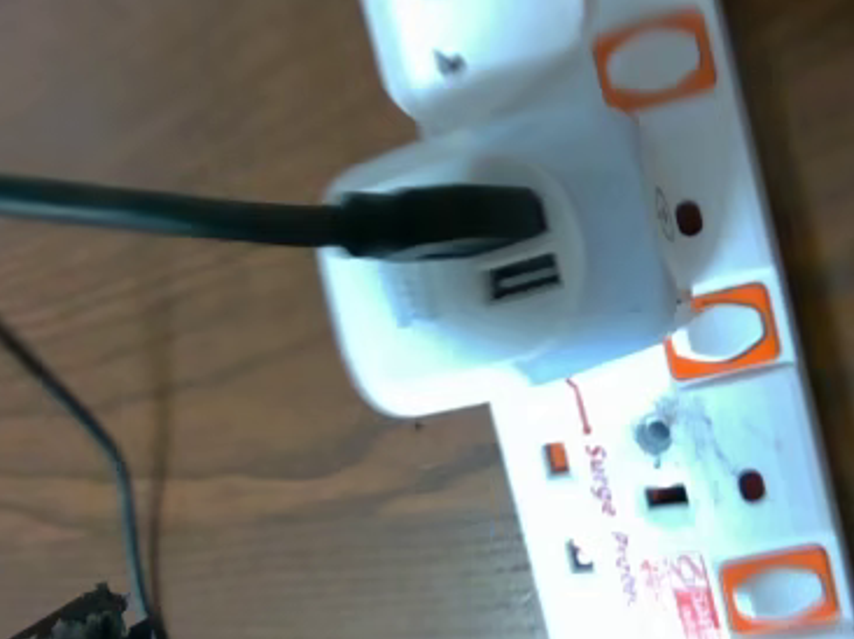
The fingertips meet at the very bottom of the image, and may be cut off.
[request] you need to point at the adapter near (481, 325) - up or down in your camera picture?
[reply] Looks like up.
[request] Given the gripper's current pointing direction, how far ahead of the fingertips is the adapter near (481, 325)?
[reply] Estimated 2.0in.
